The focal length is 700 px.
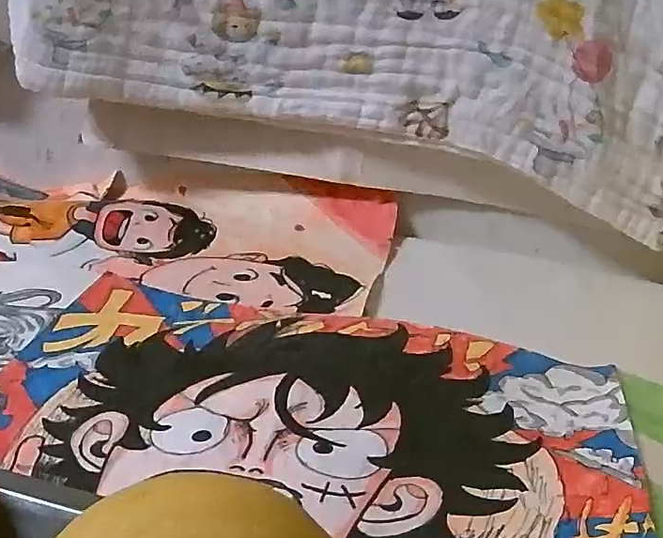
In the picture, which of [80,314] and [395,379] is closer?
[395,379]

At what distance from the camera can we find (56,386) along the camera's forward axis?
0.27m

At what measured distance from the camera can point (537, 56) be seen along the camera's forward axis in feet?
1.26

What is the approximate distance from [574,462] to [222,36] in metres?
0.32

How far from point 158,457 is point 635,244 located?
1.090ft

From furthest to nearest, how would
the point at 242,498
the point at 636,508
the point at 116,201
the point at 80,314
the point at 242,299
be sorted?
the point at 116,201, the point at 242,299, the point at 80,314, the point at 636,508, the point at 242,498

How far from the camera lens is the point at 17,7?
1.315ft

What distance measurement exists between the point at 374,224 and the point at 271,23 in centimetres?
14.2

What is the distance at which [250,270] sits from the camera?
405mm

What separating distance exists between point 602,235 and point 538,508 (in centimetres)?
26.0

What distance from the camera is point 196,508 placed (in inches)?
4.25

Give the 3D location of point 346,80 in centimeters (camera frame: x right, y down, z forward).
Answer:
(1.2, -11.6, 42.1)

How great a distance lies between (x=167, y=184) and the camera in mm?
497

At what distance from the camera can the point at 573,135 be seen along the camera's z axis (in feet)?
1.29

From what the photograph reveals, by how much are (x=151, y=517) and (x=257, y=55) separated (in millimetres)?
365

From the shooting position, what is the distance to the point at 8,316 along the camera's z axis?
12.58 inches

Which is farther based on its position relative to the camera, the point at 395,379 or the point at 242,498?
the point at 395,379

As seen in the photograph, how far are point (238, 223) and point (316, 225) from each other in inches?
2.01

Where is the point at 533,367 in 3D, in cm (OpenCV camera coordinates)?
(9.4, 4.2, 31.3)

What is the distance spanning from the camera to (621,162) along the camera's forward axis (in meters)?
0.39

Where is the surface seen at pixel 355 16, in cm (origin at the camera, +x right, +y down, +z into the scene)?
(1.9, -15.3, 40.7)

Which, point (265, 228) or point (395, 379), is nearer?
point (395, 379)

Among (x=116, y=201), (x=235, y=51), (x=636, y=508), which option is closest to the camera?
(x=636, y=508)
